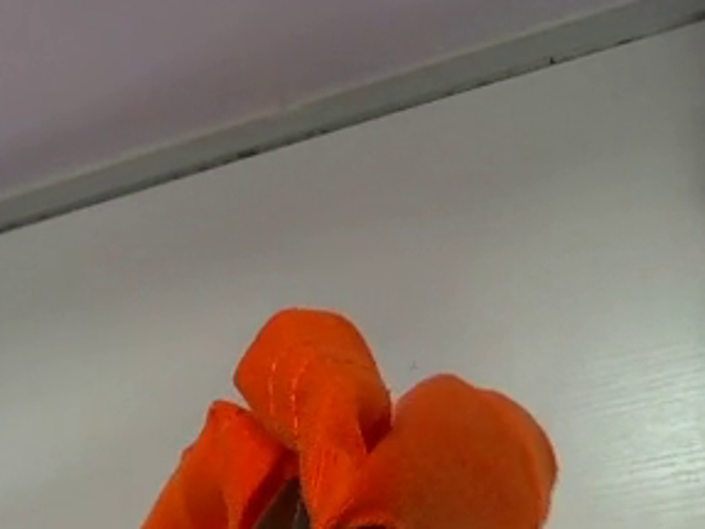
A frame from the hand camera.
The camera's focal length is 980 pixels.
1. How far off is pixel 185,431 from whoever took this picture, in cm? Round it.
66 centimeters
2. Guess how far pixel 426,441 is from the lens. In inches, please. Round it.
6 inches
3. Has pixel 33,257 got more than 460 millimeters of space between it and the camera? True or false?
true
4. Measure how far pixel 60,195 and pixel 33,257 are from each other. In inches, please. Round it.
2 inches
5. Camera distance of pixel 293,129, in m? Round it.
0.73 meters
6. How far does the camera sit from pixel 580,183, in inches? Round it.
25 inches
